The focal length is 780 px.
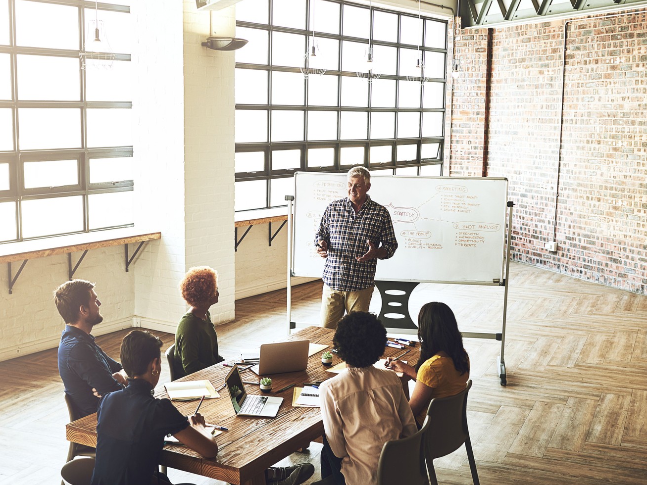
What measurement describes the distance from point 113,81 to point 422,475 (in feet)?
16.3

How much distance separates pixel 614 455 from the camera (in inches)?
186

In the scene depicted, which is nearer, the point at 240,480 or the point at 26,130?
the point at 240,480

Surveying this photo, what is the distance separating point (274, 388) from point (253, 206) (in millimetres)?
5276

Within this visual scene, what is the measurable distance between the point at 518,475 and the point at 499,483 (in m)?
0.16

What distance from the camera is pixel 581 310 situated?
8528 mm

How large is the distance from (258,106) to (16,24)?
3.00m

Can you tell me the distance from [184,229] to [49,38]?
196cm

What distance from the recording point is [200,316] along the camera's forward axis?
12.5 ft

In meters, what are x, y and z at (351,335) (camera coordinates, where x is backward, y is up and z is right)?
(-3.13, -0.37, 0.11)

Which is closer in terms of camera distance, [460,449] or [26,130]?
[460,449]

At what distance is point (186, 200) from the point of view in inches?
275

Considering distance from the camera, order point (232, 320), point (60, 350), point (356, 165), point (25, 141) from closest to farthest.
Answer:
1. point (60, 350)
2. point (25, 141)
3. point (232, 320)
4. point (356, 165)

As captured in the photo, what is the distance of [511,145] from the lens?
11.2 m

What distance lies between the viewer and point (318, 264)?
6.32 metres

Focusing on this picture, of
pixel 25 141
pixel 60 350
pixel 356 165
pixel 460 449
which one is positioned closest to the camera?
pixel 60 350

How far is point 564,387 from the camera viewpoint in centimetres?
597

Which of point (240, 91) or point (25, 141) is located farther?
point (240, 91)

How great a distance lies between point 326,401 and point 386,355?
3.63ft

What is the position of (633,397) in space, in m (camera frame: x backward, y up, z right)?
(-5.79, -1.12, 2.23)

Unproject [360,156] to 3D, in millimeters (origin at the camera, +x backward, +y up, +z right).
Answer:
(-10385, 1123, 480)

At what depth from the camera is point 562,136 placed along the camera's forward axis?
34.2 feet

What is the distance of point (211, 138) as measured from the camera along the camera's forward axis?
23.5 ft
